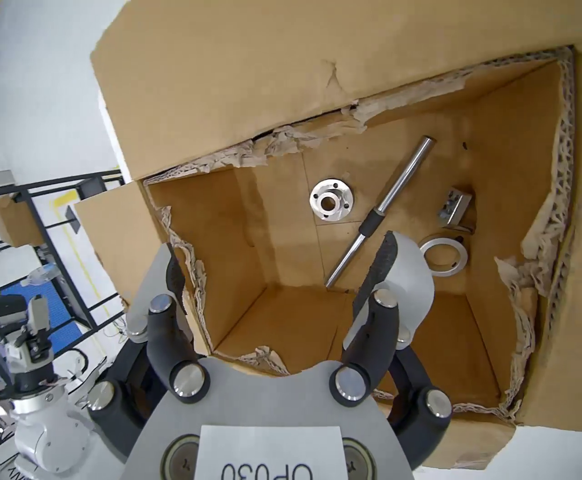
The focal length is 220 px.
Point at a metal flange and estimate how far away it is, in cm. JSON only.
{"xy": [331, 199], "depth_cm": 28.5}
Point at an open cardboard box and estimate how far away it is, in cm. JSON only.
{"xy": [218, 81], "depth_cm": 13.7}
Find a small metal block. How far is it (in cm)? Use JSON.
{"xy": [455, 205], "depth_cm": 20.9}
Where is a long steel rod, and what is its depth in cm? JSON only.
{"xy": [386, 205], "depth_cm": 25.0}
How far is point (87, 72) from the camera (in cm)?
134.0
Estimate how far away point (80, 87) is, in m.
1.429
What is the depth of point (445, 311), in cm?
23.9
